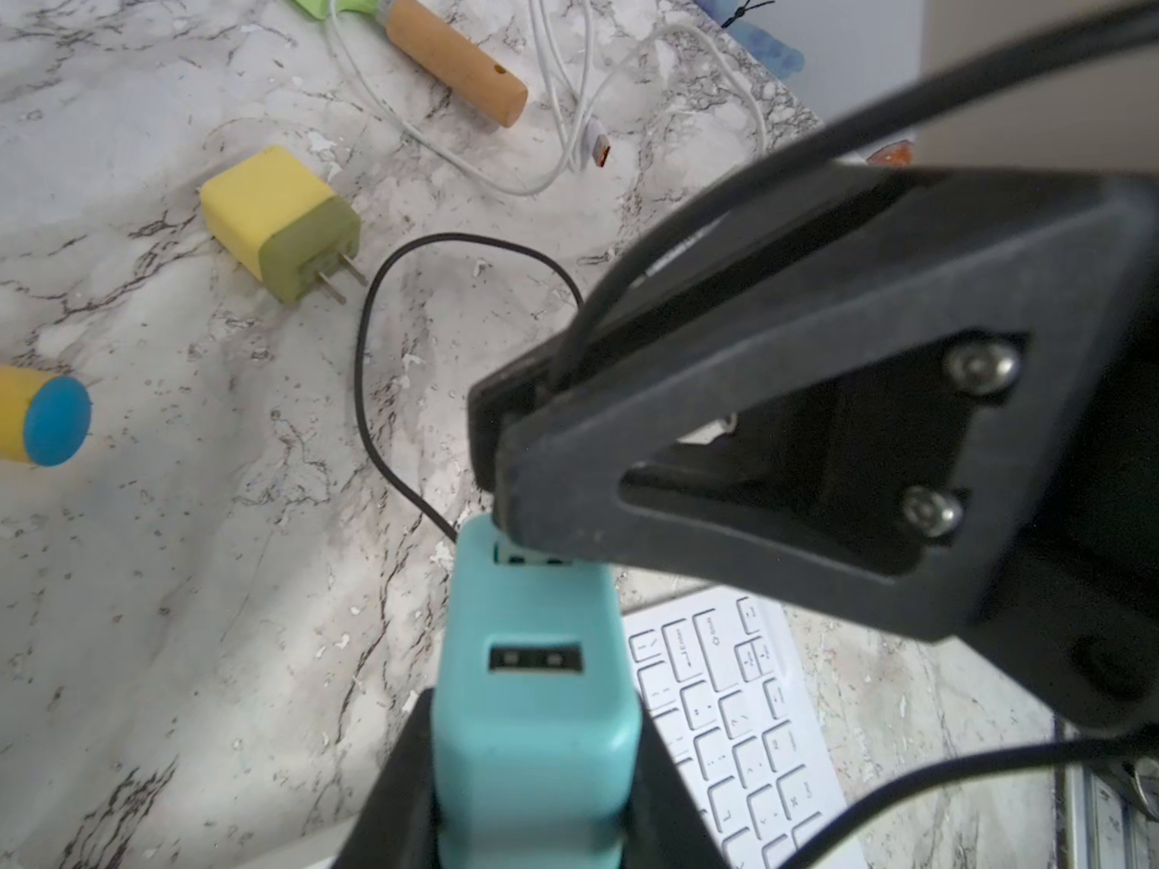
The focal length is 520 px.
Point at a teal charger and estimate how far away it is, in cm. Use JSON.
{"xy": [538, 712], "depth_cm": 6.3}
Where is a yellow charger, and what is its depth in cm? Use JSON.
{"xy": [276, 216], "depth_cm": 19.3}
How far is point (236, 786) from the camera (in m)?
0.157
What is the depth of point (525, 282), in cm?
25.9
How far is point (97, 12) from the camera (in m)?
0.222
